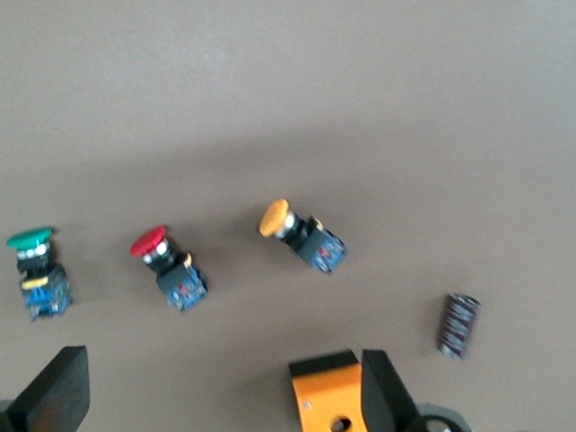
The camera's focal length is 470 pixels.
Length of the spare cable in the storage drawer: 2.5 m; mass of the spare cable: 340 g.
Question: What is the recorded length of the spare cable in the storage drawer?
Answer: The recorded length of the spare cable is 2.5 m.

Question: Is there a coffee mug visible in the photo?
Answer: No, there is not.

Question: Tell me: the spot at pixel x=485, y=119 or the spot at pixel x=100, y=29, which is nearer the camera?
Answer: The spot at pixel x=100, y=29

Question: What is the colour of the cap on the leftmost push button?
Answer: Green

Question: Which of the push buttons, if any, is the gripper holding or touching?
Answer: None of them

